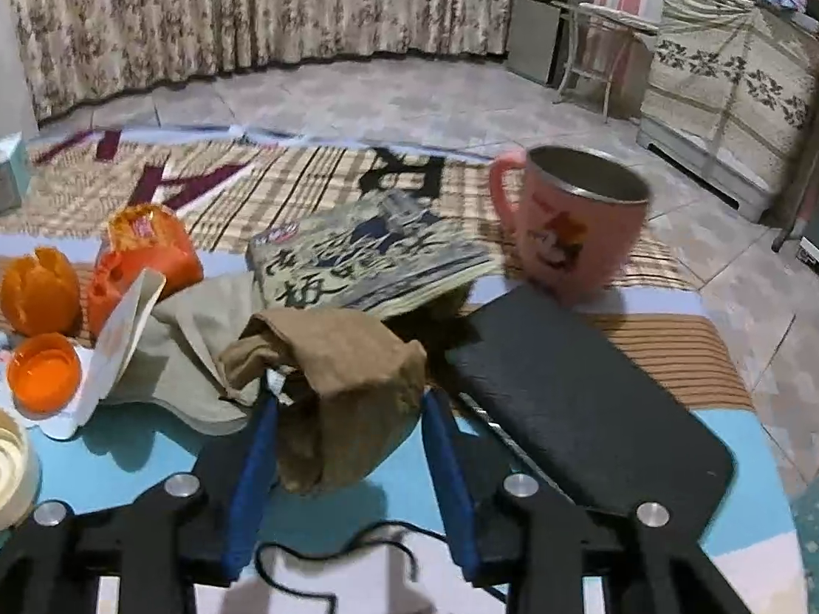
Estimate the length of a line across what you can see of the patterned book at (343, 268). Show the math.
True size ≈ 9.6 cm
Edges: (265, 297), (461, 226)
Apparent size = sqrt((461 - 265)^2 + (297 - 226)^2) = 208 px
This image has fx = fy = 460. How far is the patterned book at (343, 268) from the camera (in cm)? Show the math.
Distance from the camera = focal length * true size / apparent size = 460 * 9.6 / 208 = 21.2 cm
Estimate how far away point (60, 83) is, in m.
1.678
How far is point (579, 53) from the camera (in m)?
2.107
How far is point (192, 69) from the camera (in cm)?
199.8
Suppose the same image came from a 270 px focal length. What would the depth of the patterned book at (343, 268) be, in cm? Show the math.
Distance from the camera = focal length * true size / apparent size = 270 * 9.6 / 208 = 12.5 cm
